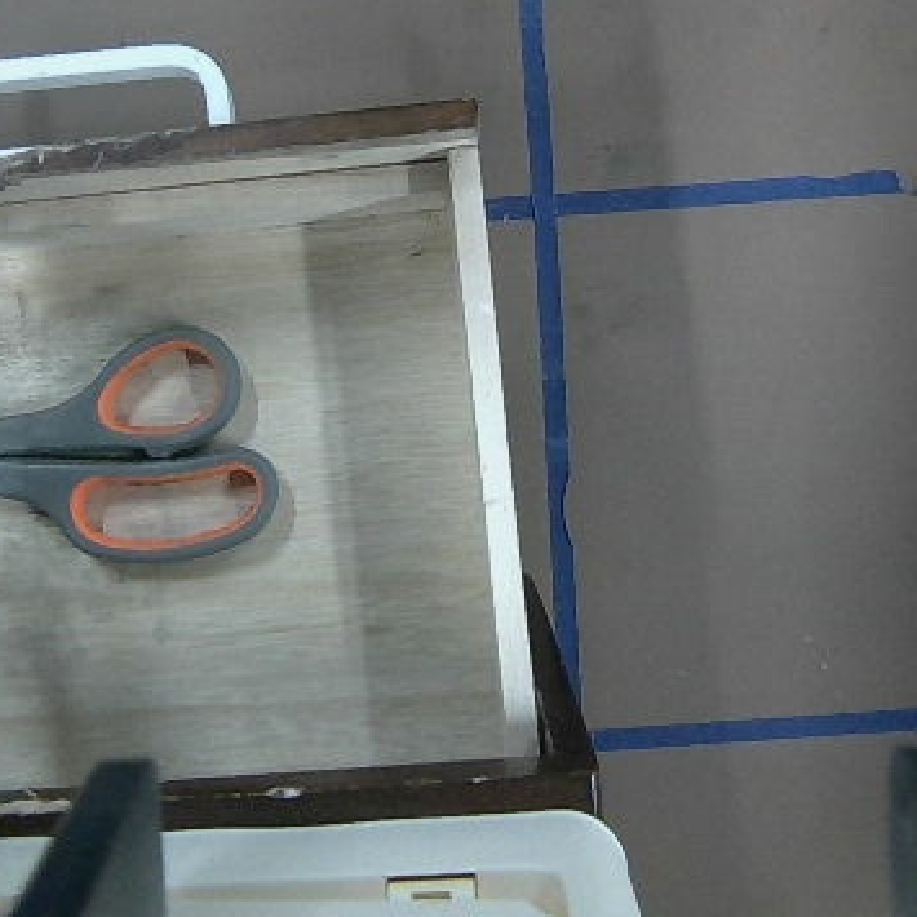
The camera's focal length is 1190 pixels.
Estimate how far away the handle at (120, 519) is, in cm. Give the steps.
Actual size ≈ 3.3 cm
Endpoints: (119, 464), (122, 560)
Apparent size = sqrt((122 - 119)^2 + (560 - 464)^2) = 96 px
Depth = focal length * actual size / apparent size = 1190 * 3.3 / 96 = 40.9 cm
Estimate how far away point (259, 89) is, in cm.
51.9
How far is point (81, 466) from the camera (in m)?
0.406
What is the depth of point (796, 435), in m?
0.531
